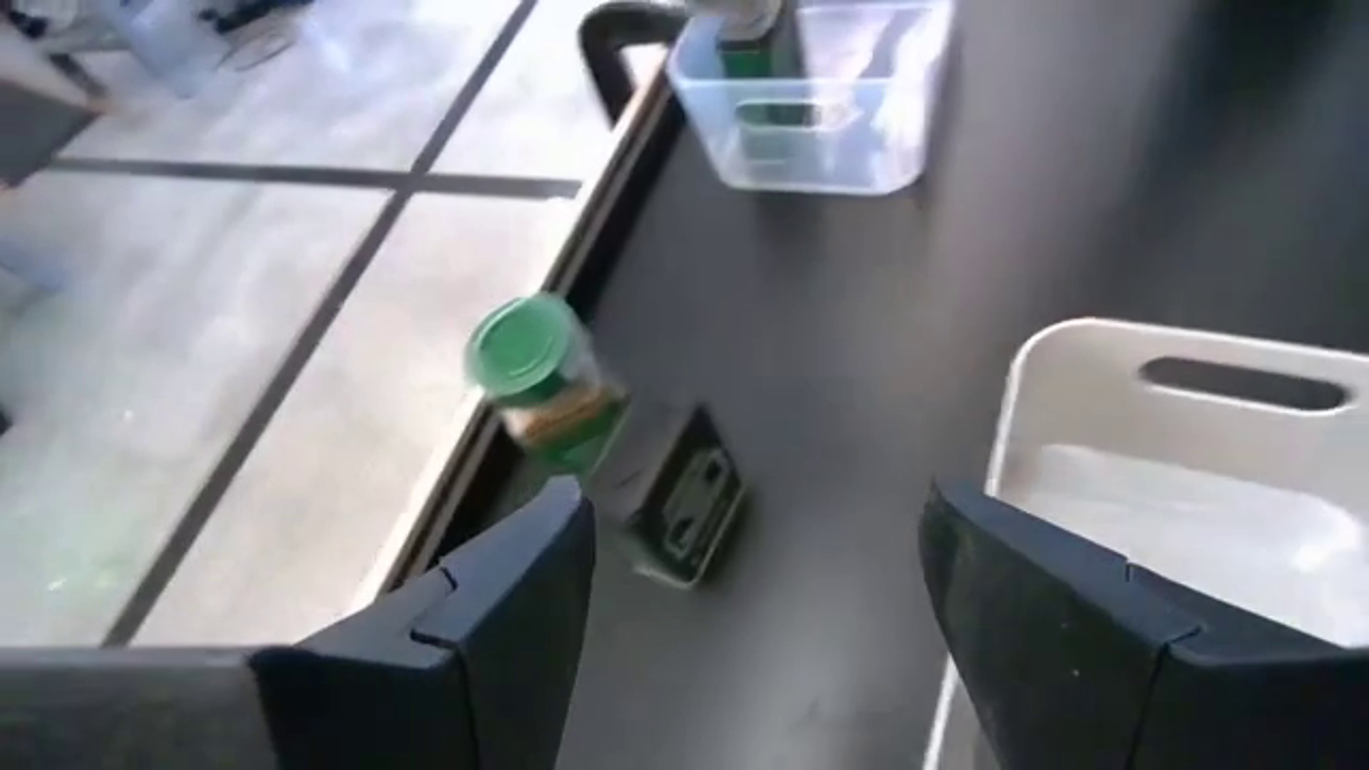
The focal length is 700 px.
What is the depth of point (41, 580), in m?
1.620
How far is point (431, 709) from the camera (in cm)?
5.3
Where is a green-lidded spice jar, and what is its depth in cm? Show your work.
Position in the image: (559, 398)
Opposite edges: (504, 418), (593, 356)
Size in the image = √((593 - 504)² + (418 - 356)²) = 108 px
Physical size ≈ 4.2 cm
Distance = focal length × physical size / size in the image = 700 × 4.2 / 108 = 27.2 cm
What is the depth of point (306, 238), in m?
2.007
